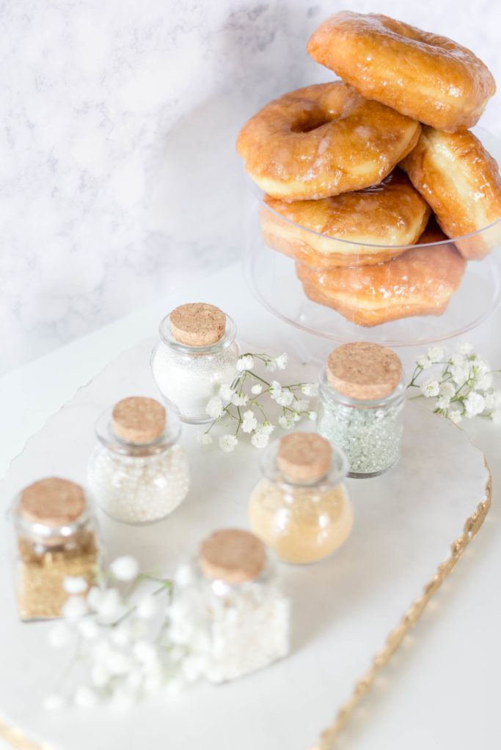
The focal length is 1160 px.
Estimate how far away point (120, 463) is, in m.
0.488
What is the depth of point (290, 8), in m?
0.644
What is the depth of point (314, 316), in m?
0.650
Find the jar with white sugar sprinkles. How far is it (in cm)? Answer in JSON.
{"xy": [364, 406], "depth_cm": 51.1}
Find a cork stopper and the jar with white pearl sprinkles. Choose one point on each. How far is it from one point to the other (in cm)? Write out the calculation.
Cork stopper: pixel (364, 370), depth ≈ 51.5 cm
Jar with white pearl sprinkles: pixel (229, 608), depth ≈ 43.4 cm
Difference across the image ≈ 10.7 cm
Depth difference = 51.5 - 43.4 = 8.1 cm
Straight-line distance = sqrt(difference across the image^2 + depth difference^2) = sqrt(10.7^2 + 8.1^2) = 13.4 cm
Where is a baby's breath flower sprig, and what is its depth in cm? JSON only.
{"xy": [117, 639], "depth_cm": 44.4}
